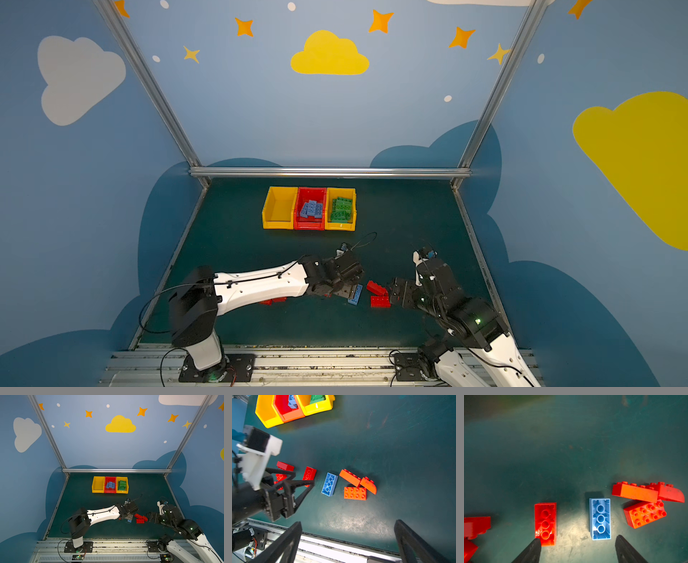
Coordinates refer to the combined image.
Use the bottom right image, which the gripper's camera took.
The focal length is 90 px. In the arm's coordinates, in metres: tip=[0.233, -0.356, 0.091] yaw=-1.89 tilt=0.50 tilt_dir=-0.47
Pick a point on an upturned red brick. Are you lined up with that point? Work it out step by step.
Upturned red brick: pixel (545, 524)
Going straight down, the gripper lands at: (572, 513)
Error right in the image ≈ -0.045 m
Error up in the image ≈ -0.011 m
Image right, in the arm's axes = (cos(yaw), sin(yaw)) = (cos(-1.89), sin(-1.89)) = (-0.314, -0.949)
Image up, in the arm's axes = (-sin(yaw), cos(yaw)) = (0.949, -0.314)
Move = error right × image right + error up × image up = -0.045 × (-0.314, -0.949) + (-0.011) × (0.949, -0.314) = (0.004, 0.046) m
Target = tip + move = (0.233, -0.356) + (0.004, 0.046) = (0.237, -0.310) m
Length of the move = √(0.004² + 0.046²) = 0.046 m
Lined up (within 0.02 m)? 0.046 ≥ 0.02, so no
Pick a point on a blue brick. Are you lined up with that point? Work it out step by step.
Blue brick: pixel (599, 518)
Going straight down, the gripper lands at: (572, 513)
Error right in the image ≈ 0.047 m
Error up in the image ≈ -0.006 m
Image right, in the arm's axes = (cos(yaw), sin(yaw)) = (cos(-1.89), sin(-1.89)) = (-0.314, -0.949)
Image up, in the arm's axes = (-sin(yaw), cos(yaw)) = (0.949, -0.314)
Move = error right × image right + error up × image up = 0.047 × (-0.314, -0.949) + (-0.006) × (0.949, -0.314) = (-0.020, -0.043) m
Target = tip + move = (0.233, -0.356) + (-0.020, -0.043) = (0.213, -0.399) m
Length of the move = √((-0.020)² + (-0.043)²) = 0.047 m
Lined up (within 0.02 m)? 0.047 ≥ 0.02, so no
